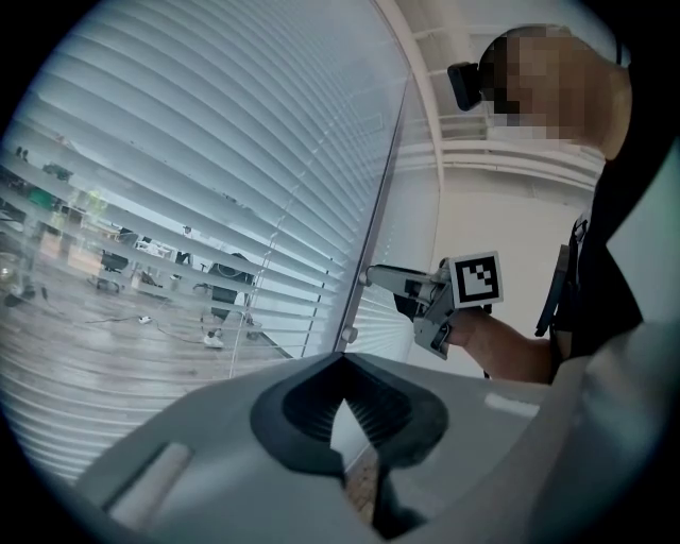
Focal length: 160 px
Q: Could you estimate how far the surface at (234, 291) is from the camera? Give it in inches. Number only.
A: 6.3
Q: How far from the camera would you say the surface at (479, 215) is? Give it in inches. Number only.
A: 48.7
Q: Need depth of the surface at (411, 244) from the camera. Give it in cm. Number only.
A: 68.1
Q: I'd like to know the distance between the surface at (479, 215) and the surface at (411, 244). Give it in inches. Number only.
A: 49.0
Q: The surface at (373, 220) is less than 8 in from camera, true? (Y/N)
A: N
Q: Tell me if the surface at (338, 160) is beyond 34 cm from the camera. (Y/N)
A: N
